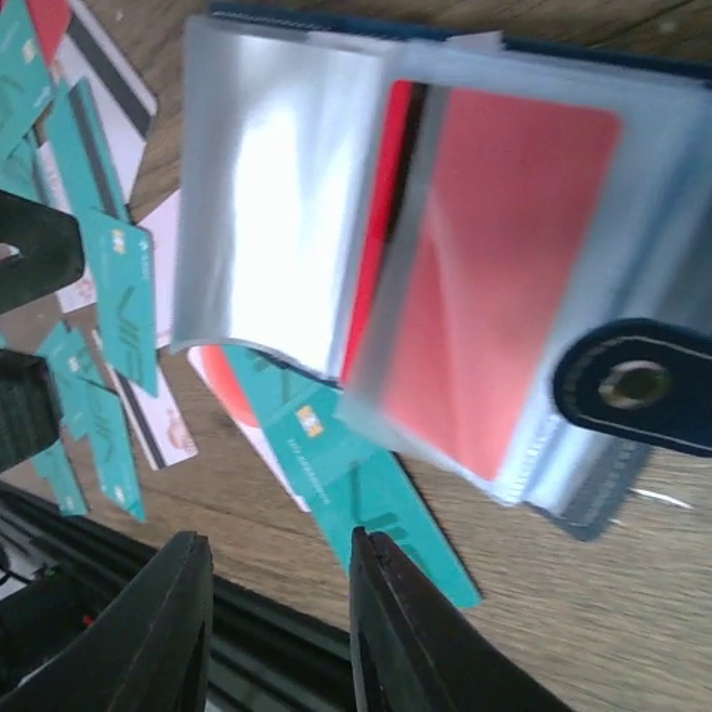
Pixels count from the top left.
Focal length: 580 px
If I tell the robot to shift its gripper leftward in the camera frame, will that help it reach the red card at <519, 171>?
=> No.
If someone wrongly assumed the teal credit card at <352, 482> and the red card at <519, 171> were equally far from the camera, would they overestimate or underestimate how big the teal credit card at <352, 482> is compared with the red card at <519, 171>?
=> Underestimate.
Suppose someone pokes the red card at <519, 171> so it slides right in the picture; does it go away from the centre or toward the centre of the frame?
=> Away from the centre.
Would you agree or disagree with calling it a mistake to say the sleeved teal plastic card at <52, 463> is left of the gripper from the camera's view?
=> Disagree.
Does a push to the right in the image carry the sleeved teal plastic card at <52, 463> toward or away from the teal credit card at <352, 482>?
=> Toward.
